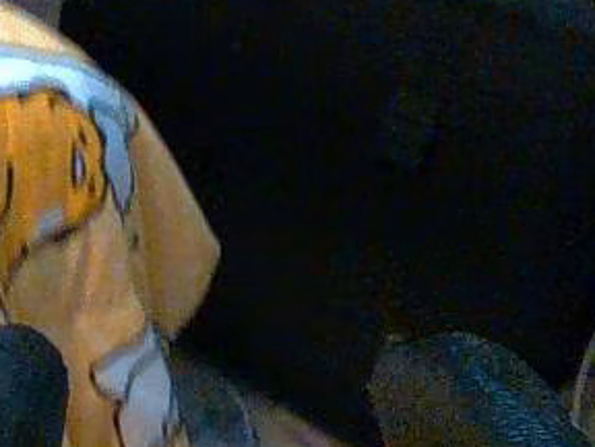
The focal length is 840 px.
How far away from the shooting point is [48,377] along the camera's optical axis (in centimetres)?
8.9

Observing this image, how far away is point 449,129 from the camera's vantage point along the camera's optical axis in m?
0.87

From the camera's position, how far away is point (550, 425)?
0.08 metres

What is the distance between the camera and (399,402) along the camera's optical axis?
9.8cm

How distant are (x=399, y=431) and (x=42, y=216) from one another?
50.7cm

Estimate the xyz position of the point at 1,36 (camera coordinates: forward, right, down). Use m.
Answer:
(0.597, -0.214, -0.135)

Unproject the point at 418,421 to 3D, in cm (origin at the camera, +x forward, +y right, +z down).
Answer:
(9.2, 1.3, 2.1)

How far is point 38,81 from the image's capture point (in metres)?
0.58

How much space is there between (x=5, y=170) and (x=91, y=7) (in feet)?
1.83

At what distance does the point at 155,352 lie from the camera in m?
0.69

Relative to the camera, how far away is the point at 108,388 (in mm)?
651

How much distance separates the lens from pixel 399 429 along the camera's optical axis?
97 millimetres

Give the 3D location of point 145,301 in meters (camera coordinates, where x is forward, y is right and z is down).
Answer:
(0.690, -0.126, 0.064)

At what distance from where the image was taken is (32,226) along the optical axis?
0.56m
